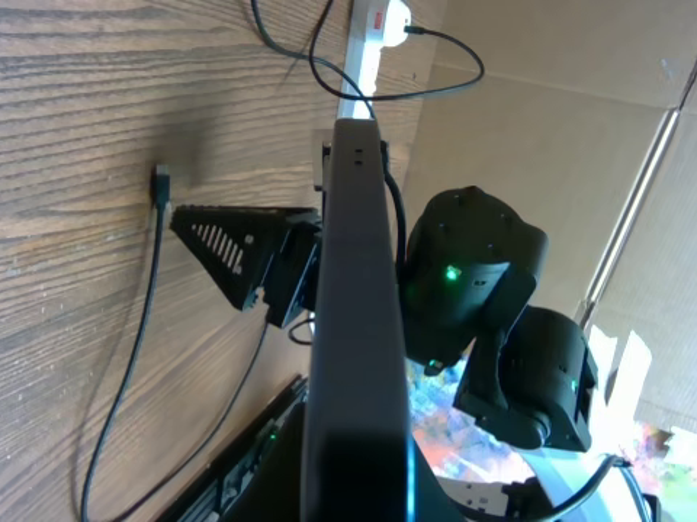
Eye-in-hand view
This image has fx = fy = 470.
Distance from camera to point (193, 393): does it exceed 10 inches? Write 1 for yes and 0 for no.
1
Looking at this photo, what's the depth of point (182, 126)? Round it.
14 inches.
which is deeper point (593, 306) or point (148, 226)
That would be point (593, 306).
